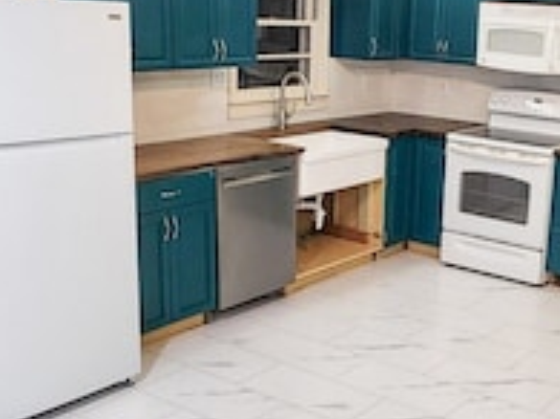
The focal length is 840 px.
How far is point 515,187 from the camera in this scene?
5249mm

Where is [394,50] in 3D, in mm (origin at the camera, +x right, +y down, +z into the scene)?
(848, -1150, 5992)

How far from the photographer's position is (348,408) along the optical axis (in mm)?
3676

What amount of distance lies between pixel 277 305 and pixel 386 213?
1221 millimetres

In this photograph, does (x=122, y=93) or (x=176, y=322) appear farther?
(x=176, y=322)

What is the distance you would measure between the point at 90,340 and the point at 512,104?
337 centimetres

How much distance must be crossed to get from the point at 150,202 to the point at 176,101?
98 cm

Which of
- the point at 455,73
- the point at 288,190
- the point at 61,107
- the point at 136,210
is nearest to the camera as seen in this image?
the point at 61,107

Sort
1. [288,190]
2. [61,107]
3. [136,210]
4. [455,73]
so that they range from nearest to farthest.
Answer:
[61,107] → [136,210] → [288,190] → [455,73]

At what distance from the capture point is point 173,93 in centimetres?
497

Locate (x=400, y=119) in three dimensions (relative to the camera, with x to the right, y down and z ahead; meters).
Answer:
(0.92, -0.68, 6.21)

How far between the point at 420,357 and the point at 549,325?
0.93m

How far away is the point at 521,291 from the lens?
5.21m

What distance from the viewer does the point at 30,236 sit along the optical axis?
11.4 ft

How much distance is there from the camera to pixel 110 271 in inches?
149

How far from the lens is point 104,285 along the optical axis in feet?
12.4

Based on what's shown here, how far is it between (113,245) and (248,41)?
5.52 feet

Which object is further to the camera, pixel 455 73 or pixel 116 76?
pixel 455 73

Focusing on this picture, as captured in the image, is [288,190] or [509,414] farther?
[288,190]

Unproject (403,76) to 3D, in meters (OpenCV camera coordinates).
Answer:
(0.99, -1.05, 6.51)

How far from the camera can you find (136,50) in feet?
14.2

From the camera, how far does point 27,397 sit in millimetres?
3564

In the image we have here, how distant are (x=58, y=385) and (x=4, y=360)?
11.3 inches
